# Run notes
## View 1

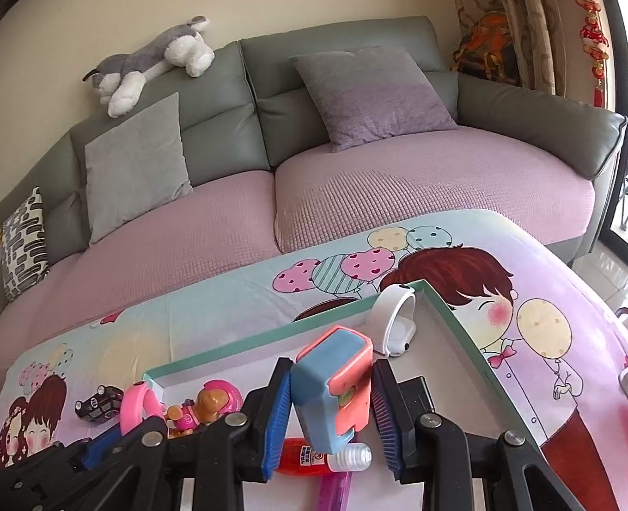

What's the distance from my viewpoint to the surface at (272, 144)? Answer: About 88.7 centimetres
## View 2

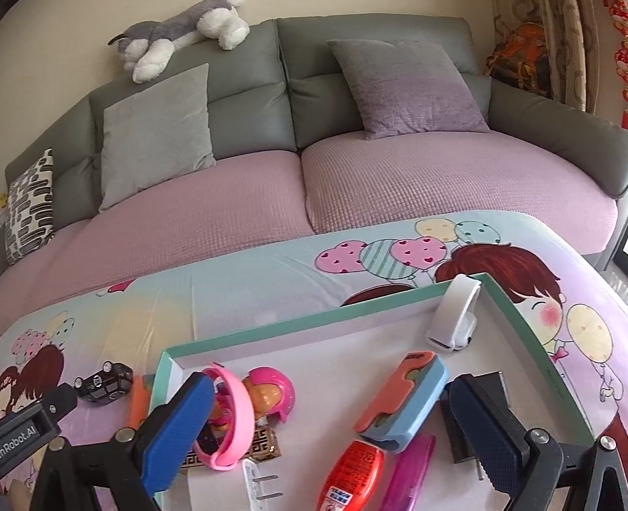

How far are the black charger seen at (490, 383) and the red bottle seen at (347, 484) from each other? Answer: About 10.7 centimetres
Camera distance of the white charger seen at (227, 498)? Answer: About 11.4 centimetres
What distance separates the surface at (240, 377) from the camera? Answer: About 21.1 centimetres
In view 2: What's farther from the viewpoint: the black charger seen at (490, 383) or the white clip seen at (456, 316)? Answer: The white clip
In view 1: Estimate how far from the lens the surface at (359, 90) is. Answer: About 71.4 centimetres
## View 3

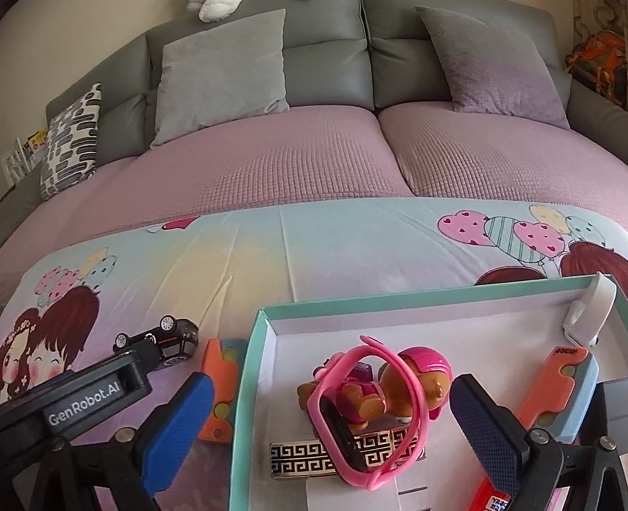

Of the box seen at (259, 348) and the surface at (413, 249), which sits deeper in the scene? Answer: The surface at (413, 249)
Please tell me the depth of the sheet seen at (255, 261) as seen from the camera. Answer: About 25.2 centimetres
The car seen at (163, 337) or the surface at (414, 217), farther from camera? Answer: The surface at (414, 217)
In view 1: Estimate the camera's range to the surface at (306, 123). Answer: About 83.2 centimetres
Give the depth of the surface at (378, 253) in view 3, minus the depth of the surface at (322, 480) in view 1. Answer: 9.0 centimetres
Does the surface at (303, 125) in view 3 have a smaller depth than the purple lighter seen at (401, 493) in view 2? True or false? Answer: False
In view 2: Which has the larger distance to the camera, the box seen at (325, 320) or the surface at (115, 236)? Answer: The surface at (115, 236)
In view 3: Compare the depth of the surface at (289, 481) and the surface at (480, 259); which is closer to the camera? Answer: The surface at (289, 481)
